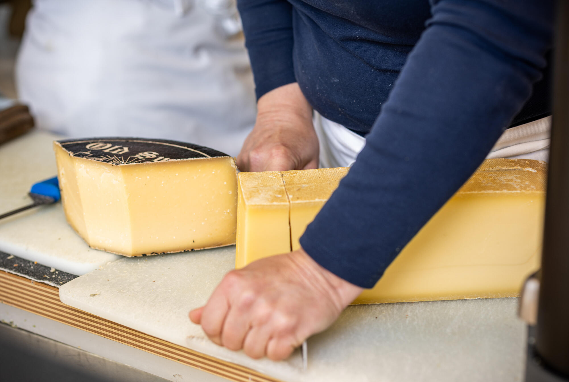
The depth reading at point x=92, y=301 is 60.4 centimetres.
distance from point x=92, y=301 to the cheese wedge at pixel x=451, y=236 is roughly 33.0 centimetres
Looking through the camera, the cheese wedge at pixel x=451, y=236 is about 58.7 centimetres away.
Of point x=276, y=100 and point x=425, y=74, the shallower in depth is point x=425, y=74.
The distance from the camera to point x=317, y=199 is 57.1 centimetres.
